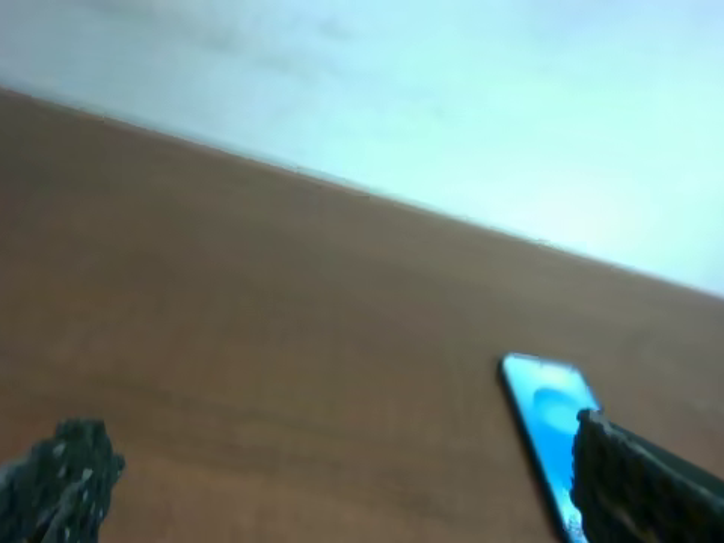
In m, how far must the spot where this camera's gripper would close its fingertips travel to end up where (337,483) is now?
0.202

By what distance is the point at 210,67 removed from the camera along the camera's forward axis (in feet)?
1.803

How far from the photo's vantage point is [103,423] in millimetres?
264

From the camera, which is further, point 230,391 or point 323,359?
point 323,359

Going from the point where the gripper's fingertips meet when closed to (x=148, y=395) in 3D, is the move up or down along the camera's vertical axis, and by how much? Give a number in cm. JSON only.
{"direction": "down", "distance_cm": 4.0}

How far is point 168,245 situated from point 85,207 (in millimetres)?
86

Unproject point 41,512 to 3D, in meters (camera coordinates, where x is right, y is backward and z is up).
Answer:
(-0.049, -0.072, -0.036)

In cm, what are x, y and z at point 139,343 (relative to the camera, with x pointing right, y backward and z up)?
(-14.7, -31.7, -4.7)

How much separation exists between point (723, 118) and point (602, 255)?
20.0 centimetres

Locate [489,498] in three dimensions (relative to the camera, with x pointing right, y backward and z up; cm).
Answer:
(7.8, -30.0, -13.9)

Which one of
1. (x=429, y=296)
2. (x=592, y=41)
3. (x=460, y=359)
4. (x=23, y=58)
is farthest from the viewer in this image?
(x=23, y=58)

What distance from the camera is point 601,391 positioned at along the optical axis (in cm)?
42.5

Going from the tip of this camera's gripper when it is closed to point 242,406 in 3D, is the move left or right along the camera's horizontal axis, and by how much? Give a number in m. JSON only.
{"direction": "left", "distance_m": 0.071}

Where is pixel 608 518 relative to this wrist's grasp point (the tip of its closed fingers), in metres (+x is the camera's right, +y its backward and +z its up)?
(0.047, 0.008, -0.010)

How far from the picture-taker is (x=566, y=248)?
653 mm

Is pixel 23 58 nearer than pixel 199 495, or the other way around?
pixel 199 495

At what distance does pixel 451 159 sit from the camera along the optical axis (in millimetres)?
595

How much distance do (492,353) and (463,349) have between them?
2.7 centimetres

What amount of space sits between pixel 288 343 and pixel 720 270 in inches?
24.09

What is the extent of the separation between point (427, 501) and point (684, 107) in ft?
1.705

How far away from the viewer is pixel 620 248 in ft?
2.129

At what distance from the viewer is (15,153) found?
1.502 feet

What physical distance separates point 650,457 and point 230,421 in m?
0.252

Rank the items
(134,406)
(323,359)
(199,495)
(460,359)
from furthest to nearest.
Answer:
(460,359) > (323,359) > (134,406) > (199,495)

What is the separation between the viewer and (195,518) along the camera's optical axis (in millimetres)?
238

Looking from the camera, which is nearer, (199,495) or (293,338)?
(199,495)

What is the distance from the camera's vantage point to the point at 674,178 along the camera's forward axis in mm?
594
